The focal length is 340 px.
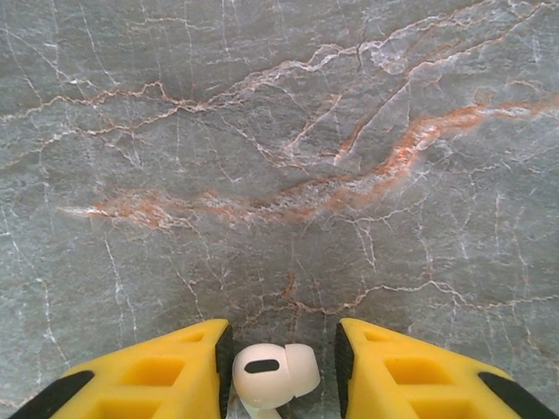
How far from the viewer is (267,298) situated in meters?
0.10

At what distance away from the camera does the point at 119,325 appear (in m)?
0.10

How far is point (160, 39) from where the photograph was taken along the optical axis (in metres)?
0.10

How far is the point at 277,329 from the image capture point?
0.312 feet

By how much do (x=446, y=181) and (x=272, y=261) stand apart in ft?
0.17

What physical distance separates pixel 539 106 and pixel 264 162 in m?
0.08

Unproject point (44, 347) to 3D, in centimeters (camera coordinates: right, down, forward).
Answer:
(-7.0, 4.1, 9.9)

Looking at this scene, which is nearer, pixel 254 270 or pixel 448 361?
pixel 448 361

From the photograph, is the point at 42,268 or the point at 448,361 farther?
the point at 42,268

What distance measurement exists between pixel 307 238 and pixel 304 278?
0.01 meters

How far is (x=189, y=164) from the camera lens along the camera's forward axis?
98mm

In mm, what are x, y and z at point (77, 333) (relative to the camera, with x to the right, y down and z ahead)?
(-60, 37, 98)

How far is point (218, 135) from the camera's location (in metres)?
0.10

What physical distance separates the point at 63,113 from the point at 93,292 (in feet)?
0.18

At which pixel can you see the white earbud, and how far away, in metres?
[275,371], 0.083 metres

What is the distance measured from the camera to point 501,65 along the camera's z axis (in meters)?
0.09

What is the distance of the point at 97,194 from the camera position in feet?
0.33

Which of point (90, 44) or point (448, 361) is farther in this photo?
point (90, 44)

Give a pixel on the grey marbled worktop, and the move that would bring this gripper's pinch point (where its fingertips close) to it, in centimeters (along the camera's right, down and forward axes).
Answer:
[279,157], offset (-0.1, -4.9, 0.3)
